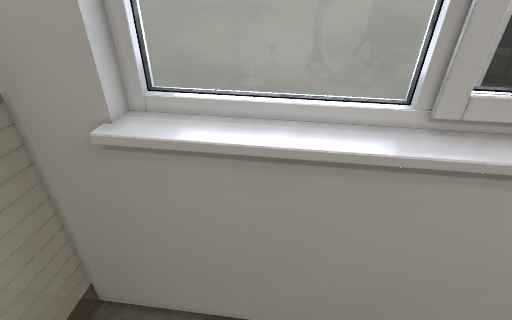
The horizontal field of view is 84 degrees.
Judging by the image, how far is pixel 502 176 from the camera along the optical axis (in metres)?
0.668

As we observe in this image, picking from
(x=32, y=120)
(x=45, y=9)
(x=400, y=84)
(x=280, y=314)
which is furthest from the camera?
(x=400, y=84)

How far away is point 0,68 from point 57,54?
166 millimetres

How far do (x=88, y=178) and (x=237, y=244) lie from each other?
1.599 feet

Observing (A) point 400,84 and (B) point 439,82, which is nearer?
(B) point 439,82

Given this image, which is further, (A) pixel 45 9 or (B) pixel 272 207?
(B) pixel 272 207

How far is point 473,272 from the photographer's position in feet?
2.773

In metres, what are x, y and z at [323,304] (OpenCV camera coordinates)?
(0.242, 0.518, 1.021)

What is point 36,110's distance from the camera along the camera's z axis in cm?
72.9

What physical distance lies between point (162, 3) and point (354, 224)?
218.2 centimetres

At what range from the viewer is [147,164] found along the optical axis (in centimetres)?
77.9

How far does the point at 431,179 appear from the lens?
0.695 meters

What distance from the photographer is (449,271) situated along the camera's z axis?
2.806ft

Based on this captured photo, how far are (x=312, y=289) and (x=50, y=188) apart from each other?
2.977 ft

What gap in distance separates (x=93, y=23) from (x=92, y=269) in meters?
0.889

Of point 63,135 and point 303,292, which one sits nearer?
point 63,135

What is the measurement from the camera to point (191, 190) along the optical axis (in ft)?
2.656

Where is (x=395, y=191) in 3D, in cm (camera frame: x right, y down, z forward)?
(35.6, 8.0, 72.7)

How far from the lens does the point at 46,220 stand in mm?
886

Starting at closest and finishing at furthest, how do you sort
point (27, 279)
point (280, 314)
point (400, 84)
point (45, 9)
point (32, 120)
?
1. point (45, 9)
2. point (32, 120)
3. point (27, 279)
4. point (280, 314)
5. point (400, 84)

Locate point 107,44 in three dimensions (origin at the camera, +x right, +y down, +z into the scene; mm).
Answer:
(-355, -276, 680)

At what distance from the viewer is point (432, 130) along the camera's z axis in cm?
71.5

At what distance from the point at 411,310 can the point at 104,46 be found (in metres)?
1.225
